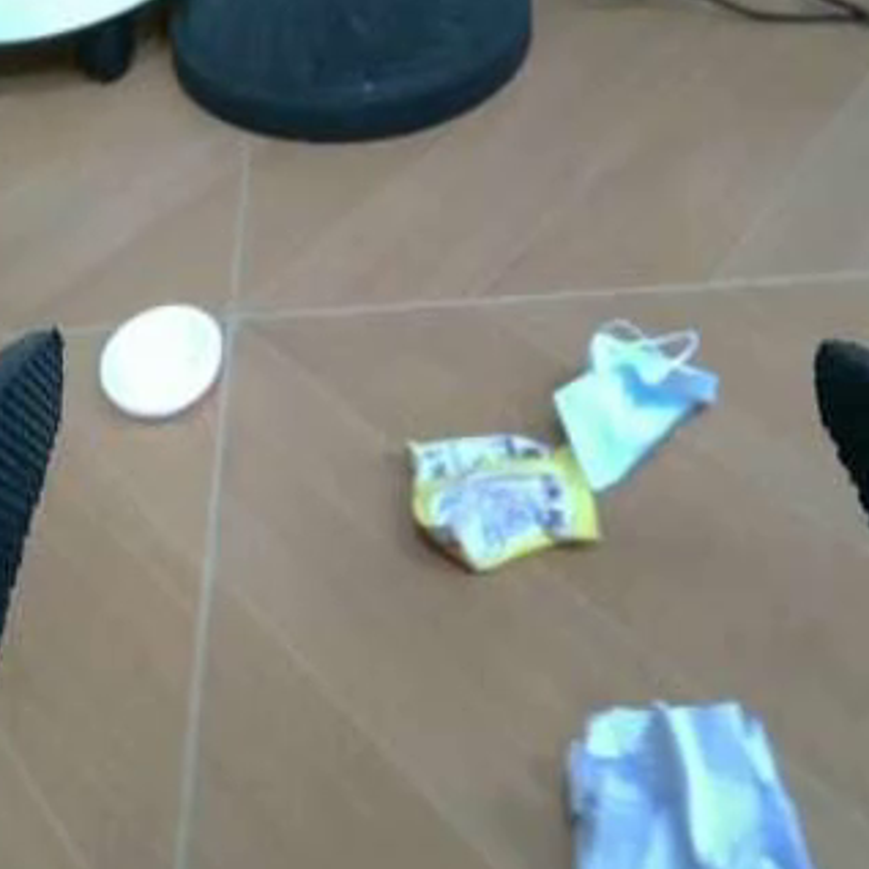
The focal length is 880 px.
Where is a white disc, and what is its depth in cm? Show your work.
Location: (162, 356)
Edge pixels: (99, 362), (222, 362)
Size in the image = 222 - 99 = 123 px
Physical size ≈ 9.7 cm
Depth = focal length · physical size / size in the image = 880 · 9.7 / 123 = 69.4 cm
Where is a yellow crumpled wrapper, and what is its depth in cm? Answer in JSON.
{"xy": [504, 501], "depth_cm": 57.1}
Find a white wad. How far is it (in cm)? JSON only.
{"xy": [695, 821], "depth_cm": 37.0}
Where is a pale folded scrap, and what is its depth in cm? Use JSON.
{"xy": [638, 403], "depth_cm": 60.0}
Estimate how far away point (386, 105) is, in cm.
87.2
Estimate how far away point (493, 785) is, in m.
0.475
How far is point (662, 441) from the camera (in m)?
0.616
